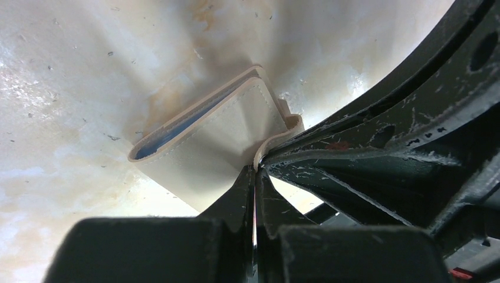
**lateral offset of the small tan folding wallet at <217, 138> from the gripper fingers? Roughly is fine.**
2 cm left

